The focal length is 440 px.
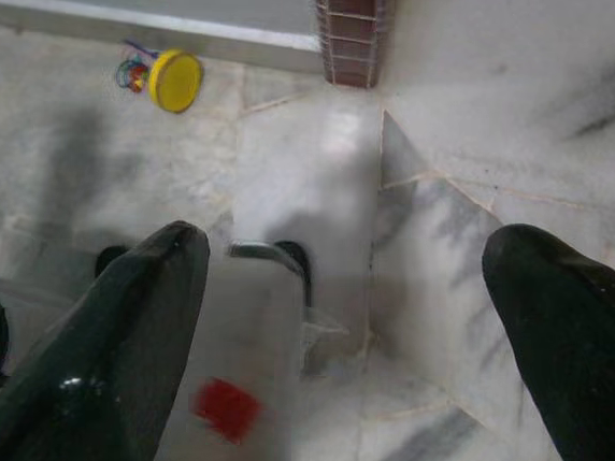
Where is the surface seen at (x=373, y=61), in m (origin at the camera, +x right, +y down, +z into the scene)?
(0.079, -0.202, 0.517)

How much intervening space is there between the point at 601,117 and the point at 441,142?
0.217 m

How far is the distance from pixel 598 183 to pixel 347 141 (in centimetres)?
34.7

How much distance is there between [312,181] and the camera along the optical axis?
630mm

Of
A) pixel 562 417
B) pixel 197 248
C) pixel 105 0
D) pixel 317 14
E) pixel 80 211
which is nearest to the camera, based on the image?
pixel 562 417

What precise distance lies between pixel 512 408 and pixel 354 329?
0.239 metres

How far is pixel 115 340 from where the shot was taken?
0.199 ft

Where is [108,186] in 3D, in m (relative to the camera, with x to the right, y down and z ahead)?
(-0.303, -0.067, 0.662)

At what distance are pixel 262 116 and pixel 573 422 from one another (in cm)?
60.7

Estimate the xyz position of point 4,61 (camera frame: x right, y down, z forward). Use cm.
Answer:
(-47.6, -26.6, 68.0)

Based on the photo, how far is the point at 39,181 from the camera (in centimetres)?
67.5

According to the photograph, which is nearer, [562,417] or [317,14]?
[562,417]

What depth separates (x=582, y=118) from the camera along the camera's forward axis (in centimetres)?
59.2

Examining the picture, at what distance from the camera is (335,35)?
45.9 cm

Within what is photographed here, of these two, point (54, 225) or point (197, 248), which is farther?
point (54, 225)

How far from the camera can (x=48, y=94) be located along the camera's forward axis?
67.1cm

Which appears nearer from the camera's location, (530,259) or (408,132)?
(530,259)

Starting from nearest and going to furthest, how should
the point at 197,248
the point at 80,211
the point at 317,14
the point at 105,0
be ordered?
the point at 197,248
the point at 317,14
the point at 105,0
the point at 80,211

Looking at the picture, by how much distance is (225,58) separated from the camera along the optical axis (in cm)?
62.9

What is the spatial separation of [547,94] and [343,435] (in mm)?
558

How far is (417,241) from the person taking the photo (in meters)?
0.617

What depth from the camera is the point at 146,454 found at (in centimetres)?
7.2

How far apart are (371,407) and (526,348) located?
0.586 metres
